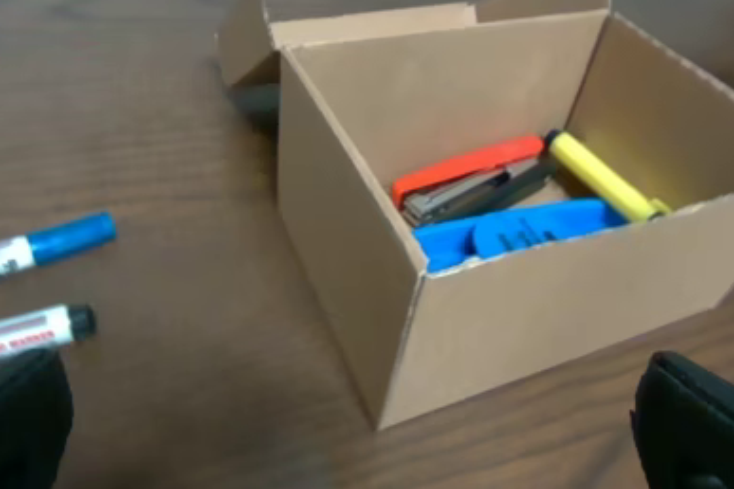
closest to claw, the yellow highlighter or the blue clip	The blue clip.
